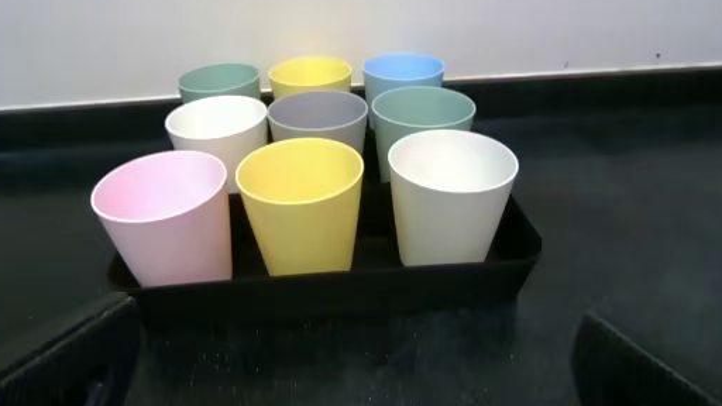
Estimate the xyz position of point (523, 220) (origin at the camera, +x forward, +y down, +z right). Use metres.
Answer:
(0.299, 0.011, 0.104)

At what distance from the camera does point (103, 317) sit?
0.084 meters

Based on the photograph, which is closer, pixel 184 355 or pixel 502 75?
pixel 184 355

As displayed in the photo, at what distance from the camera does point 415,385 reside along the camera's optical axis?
0.247 m

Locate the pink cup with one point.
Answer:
[162,217]

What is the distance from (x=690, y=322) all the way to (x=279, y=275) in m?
0.245

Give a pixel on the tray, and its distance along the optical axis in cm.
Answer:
(313,298), 26.8 cm

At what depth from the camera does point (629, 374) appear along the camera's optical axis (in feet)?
0.266

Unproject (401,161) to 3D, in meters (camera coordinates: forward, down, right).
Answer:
(0.286, -0.026, 0.025)

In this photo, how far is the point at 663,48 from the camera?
504 millimetres

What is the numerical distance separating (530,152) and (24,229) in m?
0.464

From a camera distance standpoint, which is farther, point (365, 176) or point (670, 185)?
point (670, 185)

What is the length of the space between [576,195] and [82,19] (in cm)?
47.9

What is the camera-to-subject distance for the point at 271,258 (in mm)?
270

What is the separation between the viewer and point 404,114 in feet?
1.200

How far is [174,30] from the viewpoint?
1.413 ft

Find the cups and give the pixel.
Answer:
[319, 119]

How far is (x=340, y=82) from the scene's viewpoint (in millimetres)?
395

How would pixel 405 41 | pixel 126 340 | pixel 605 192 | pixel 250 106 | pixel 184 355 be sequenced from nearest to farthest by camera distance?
pixel 126 340 < pixel 184 355 < pixel 250 106 < pixel 605 192 < pixel 405 41

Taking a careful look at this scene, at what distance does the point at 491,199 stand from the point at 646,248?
0.546 feet
